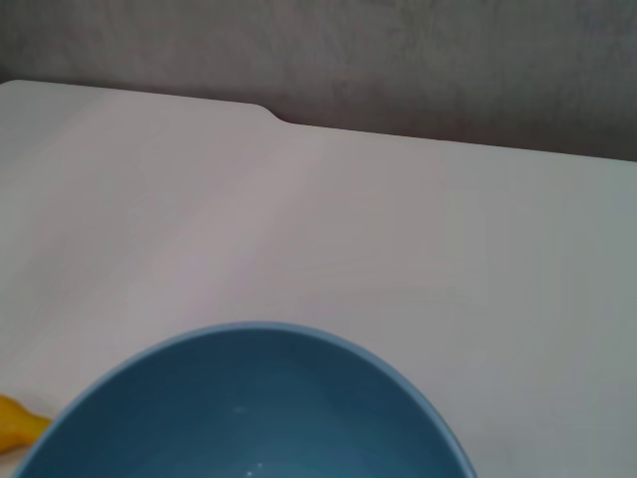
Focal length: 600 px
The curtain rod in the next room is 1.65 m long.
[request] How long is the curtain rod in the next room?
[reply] The curtain rod is 1.65 m long.
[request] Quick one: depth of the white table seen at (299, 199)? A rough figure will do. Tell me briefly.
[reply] 0.50 m.
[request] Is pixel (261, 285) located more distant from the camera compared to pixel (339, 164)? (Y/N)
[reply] N
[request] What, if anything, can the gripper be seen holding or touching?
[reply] Nothing that can be seen; no gripper is clearly visible
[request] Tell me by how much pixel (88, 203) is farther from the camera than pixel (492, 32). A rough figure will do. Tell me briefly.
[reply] About 0.09 m further away.
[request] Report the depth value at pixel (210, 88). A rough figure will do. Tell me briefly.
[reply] 0.66 m, roughly.
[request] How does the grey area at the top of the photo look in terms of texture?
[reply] It has a mottled, uneven grey look.
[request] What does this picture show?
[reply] A blue bowl sits on a pale surface with a yellow-orange object partly visible beside it and a mottled grey surface beyond.
